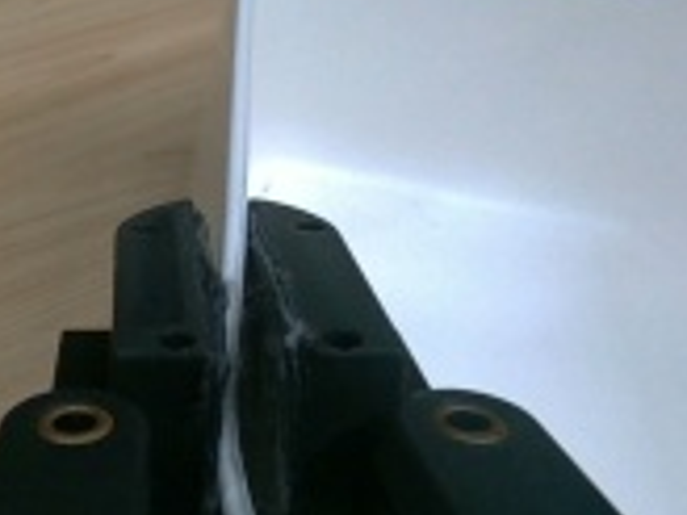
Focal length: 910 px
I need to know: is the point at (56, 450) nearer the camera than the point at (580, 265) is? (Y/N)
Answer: Y
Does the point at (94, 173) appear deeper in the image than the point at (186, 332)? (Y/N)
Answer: Y
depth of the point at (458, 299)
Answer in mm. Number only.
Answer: 294
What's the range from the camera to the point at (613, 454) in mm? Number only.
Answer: 272
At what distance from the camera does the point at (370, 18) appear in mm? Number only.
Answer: 291
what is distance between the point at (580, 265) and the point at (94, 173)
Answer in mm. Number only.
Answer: 163
